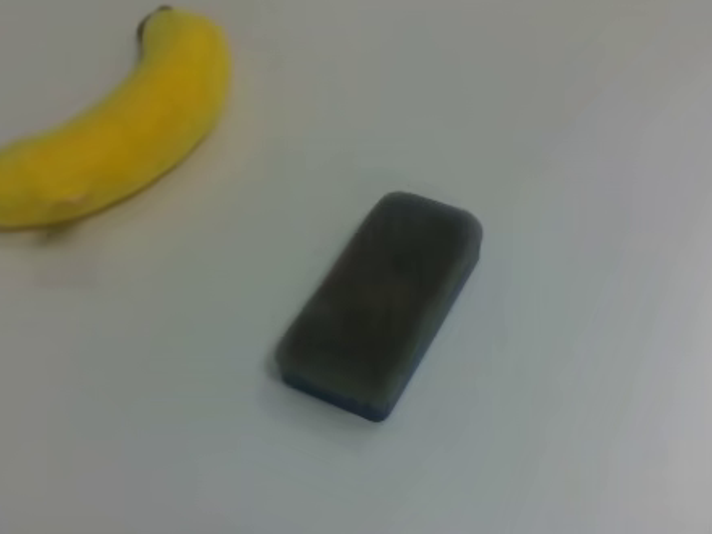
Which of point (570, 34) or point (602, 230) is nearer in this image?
point (602, 230)

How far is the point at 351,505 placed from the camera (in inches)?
15.43

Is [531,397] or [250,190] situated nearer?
[531,397]

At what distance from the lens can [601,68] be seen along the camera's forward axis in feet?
1.82

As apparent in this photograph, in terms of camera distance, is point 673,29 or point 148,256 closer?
point 148,256

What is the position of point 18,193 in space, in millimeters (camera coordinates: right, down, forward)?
(-158, -34, 473)

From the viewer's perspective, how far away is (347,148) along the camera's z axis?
520mm

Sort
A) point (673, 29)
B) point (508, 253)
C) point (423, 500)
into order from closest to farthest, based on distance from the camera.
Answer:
point (423, 500) < point (508, 253) < point (673, 29)

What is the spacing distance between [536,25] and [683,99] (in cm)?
9.7

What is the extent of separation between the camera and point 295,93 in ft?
1.80

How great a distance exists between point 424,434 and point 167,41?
0.877 feet

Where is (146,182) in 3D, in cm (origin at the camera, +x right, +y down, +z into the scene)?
(-10.4, -4.2, 49.9)

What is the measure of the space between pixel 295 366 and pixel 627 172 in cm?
20.5

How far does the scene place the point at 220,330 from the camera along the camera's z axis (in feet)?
1.47

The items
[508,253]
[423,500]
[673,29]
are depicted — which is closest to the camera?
[423,500]

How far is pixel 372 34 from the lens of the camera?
0.58 metres

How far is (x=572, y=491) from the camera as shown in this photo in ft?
1.29

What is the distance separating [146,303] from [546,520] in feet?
0.67

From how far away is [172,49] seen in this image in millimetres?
539

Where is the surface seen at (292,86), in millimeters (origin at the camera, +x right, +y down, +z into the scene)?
(-35, -98, 552)

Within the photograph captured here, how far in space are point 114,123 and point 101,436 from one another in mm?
163

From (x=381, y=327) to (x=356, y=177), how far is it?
0.11 meters

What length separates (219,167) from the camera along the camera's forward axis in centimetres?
51.4
